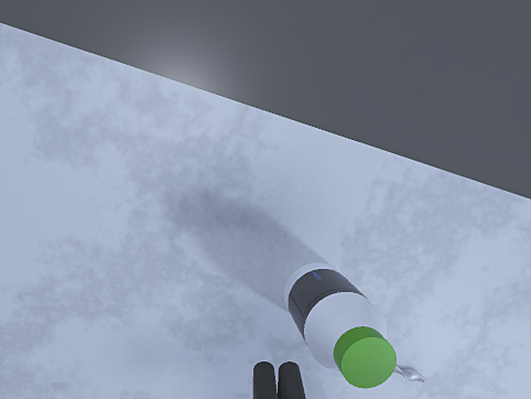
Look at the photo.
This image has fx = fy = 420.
What's the distance between the gripper's fingertips and the surface at column 299, row 275 in cm? Round it. Don't use digits.
Answer:
twenty centimetres
Does the bottle @ column 339, row 325 lie on the left-hand or right-hand side of the gripper?
Answer:
right
In which direction and by how much should the end effector translate sideways to align with the surface at column 209, row 281 in cm? Round it. Don't use digits.
Answer:
left by three centimetres
How far forward, along the gripper's axis, is the bottle @ column 339, row 325 from the tips of the jaws in cm? Round it. Don't use digits.
Answer:
eleven centimetres
In the approach direction, what's the distance between the fingertips and the surface at column 209, row 281 in cm? Round it. Don't use digits.
Answer:
nineteen centimetres
